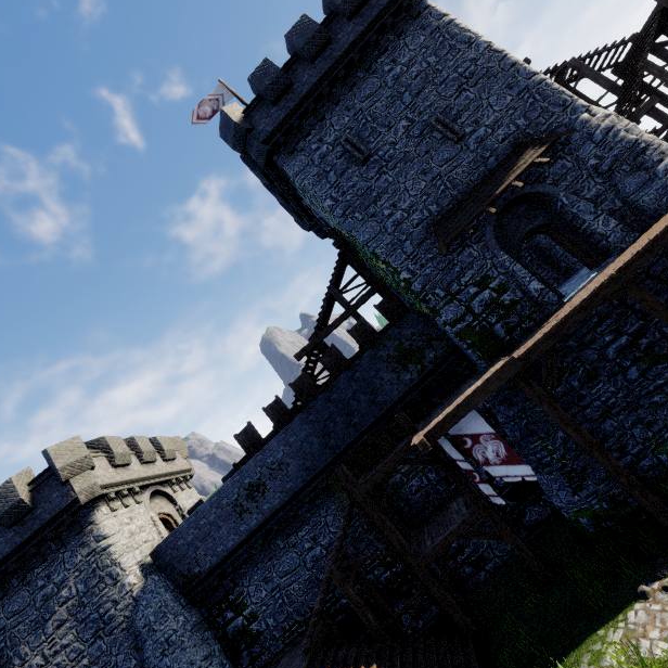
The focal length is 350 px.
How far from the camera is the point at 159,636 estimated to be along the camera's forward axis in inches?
568

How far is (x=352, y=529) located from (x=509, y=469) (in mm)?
8452

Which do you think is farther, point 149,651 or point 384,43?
point 384,43

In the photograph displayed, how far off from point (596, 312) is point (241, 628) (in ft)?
66.2

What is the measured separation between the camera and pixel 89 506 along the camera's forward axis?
16.4 m

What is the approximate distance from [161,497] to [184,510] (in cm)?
170

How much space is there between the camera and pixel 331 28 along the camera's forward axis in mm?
16272

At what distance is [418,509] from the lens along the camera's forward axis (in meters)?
15.4

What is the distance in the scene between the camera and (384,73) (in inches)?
624

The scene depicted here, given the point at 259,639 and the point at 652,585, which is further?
the point at 259,639

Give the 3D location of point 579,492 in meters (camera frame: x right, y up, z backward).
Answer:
(7.80, -5.05, -10.97)

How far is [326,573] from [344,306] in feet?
39.2

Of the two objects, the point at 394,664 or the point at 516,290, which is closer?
the point at 394,664

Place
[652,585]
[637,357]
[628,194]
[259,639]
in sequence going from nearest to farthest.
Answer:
[652,585] < [637,357] < [628,194] < [259,639]

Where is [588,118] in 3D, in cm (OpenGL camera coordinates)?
(972, 821, -1331)

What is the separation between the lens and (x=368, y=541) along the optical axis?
15583 mm

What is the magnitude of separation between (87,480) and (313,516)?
1090cm

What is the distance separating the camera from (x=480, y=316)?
1364 centimetres

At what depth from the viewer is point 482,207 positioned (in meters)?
13.4

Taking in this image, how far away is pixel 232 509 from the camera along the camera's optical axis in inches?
652

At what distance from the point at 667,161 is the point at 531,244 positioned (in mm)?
8483

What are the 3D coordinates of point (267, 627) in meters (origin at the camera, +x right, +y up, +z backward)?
(-3.05, -13.46, -15.82)

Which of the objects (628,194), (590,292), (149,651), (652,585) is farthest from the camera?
(149,651)
